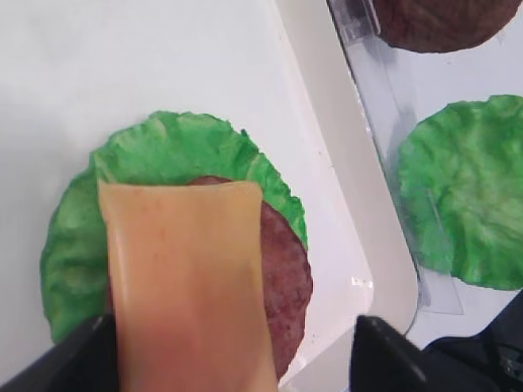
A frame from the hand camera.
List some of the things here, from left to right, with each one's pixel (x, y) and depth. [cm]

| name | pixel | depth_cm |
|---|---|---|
| green lettuce leaf | [169, 148] | 19.4 |
| brown burger patty | [288, 282] | 20.1 |
| brown burger patty | [415, 25] | 26.2 |

